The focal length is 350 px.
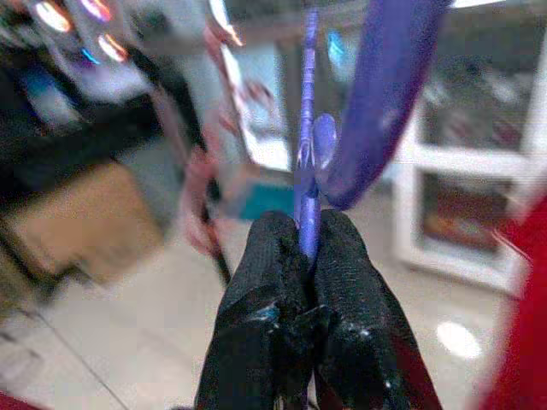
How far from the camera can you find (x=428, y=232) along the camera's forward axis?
1.071 metres

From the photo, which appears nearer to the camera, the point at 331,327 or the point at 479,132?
the point at 331,327

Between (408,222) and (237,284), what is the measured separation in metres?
1.090

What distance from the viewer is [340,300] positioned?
6.3 cm

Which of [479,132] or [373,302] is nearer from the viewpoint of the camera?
[373,302]

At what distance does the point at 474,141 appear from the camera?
922 mm

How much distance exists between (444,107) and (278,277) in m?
0.971

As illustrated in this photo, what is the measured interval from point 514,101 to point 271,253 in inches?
39.60

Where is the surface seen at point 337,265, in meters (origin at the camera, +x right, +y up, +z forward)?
(0.013, -0.013, 0.071)

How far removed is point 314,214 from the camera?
82 millimetres

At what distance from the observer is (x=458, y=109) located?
2.950 ft

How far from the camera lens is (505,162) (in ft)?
2.757

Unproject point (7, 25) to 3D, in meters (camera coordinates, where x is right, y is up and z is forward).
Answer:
(-0.855, 0.565, 1.101)

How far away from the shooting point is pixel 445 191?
99.2 cm

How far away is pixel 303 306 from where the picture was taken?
6.5 centimetres

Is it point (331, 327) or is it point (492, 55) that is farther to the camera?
point (492, 55)

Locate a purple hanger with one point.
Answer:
[377,94]

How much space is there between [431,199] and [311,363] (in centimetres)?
105.6
